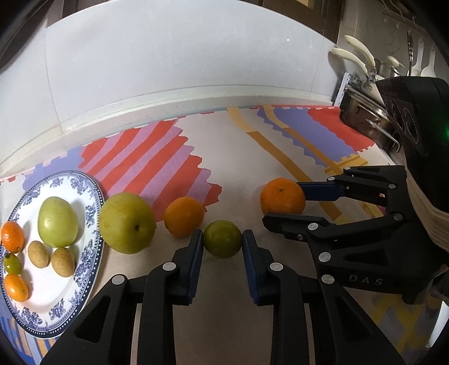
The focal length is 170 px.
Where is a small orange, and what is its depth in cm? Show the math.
Position in the image: (184, 214)
Edge pixels: (168, 231), (198, 201)
Apparent size = sqrt((198 - 168)^2 + (231 - 201)^2) = 42 px
Physical size: about 3.5 cm
Distance = focal length * physical size / apparent size = 170 * 3.5 / 42 = 14.2 cm
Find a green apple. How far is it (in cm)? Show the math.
Position in the image: (222, 237)
Edge pixels: (208, 225), (236, 253)
Apparent size = sqrt((236 - 208)^2 + (253 - 225)^2) = 40 px
Physical size: about 2.6 cm
Distance = focal length * physical size / apparent size = 170 * 2.6 / 40 = 11.1 cm
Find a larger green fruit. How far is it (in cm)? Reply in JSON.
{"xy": [126, 222], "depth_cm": 10.6}
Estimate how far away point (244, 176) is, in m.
0.20
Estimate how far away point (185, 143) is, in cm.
24.0
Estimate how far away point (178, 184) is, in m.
0.19
